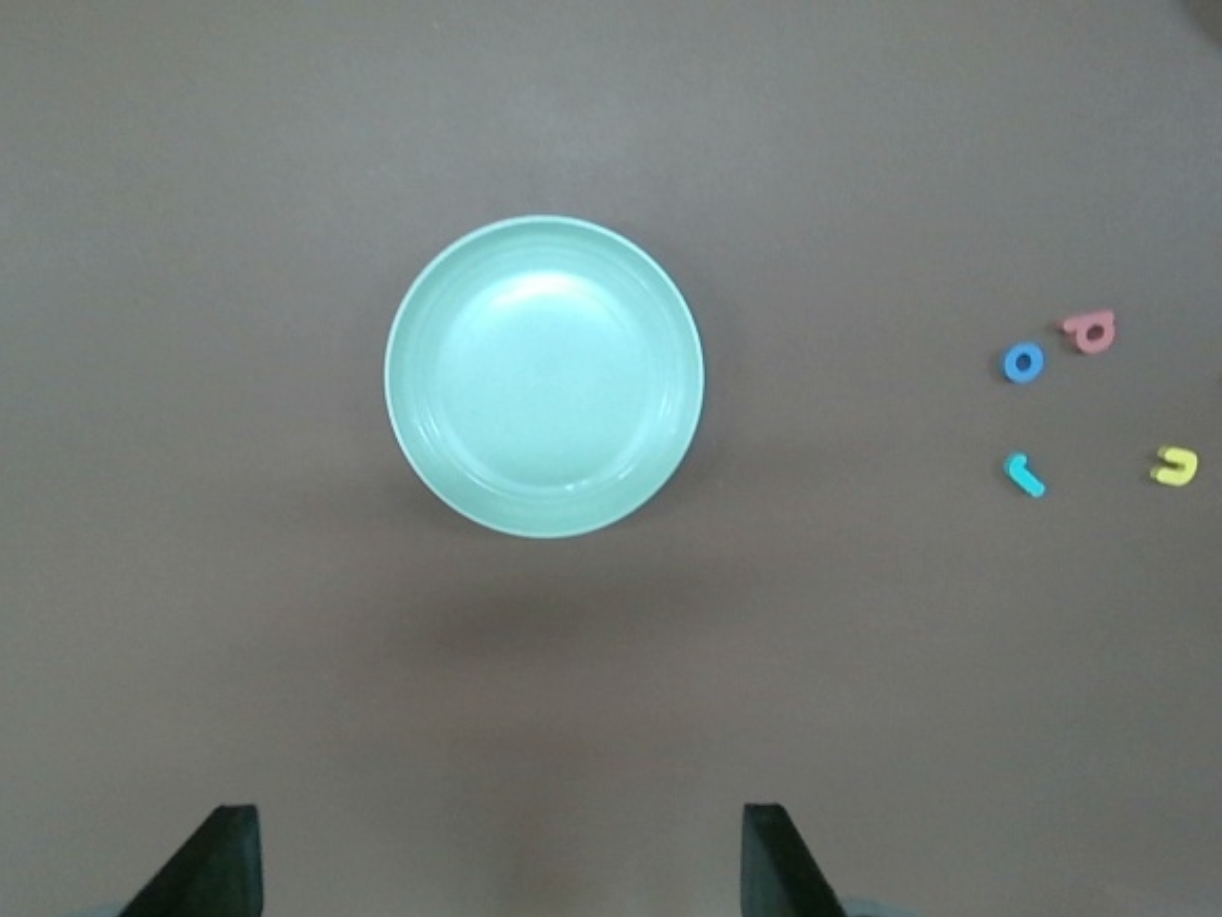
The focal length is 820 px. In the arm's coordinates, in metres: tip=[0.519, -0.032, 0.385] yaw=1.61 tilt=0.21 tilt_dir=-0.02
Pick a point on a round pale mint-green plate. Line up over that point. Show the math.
Round pale mint-green plate: at (541, 356)
Spot straight below the gripper: (545, 437)
Gap right in the image ≈ -0.002 m
Gap up in the image ≈ 0.052 m
Image right, in the arm's axes = (cos(yaw), sin(yaw)) = (cos(1.61), sin(1.61)) = (-0.039, 0.999)
Image up, in the arm's axes = (-sin(yaw), cos(yaw)) = (-0.999, -0.039)
Move = gap right · image right + gap up · image up = -0.002 · (-0.039, 0.999) + 0.052 · (-0.999, -0.039) = (-0.052, -0.004) m
New position = tip + move = (0.519, -0.032) + (-0.052, -0.004) = (0.467, -0.036) m
Length of the move = √((-0.052)² + (-0.004)²) = 0.052 m
Lined up to begin with (within 0.02 m)? 0.052 ≥ 0.02, so no
